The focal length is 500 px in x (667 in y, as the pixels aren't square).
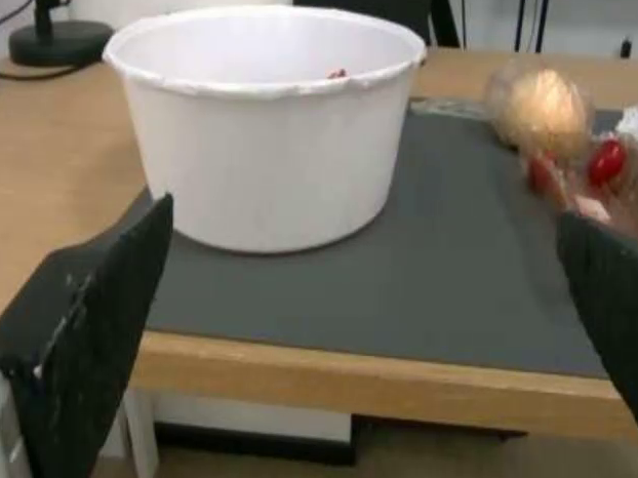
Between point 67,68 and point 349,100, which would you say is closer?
point 349,100

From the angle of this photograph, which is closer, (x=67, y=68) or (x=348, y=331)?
(x=348, y=331)

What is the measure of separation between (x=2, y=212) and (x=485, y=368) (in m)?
0.371

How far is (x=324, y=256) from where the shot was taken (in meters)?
0.358

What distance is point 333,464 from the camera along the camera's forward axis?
125.1cm

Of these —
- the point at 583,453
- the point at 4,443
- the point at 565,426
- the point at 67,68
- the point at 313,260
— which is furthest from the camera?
the point at 583,453

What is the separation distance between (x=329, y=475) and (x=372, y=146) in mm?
1009

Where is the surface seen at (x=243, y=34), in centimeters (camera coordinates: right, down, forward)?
(-7.1, -14.6, 47.1)

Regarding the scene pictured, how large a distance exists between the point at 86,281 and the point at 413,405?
0.236 metres

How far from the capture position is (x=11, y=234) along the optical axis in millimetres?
373

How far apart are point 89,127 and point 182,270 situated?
0.261 m

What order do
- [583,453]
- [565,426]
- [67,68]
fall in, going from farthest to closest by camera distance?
[583,453]
[67,68]
[565,426]

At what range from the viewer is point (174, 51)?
0.429 metres

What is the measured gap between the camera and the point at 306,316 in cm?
31.6

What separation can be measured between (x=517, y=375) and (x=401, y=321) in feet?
0.232

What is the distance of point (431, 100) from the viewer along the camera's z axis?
1.950ft

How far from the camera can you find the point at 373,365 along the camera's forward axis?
291 millimetres

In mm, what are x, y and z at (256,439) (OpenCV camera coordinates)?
(-156, 379, 1265)

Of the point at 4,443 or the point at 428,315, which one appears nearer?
the point at 4,443

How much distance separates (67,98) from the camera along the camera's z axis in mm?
599

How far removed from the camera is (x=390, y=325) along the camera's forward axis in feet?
1.020

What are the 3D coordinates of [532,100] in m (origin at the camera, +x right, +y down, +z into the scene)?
(0.197, -0.096, 0.456)

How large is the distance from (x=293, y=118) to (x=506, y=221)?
0.197 meters
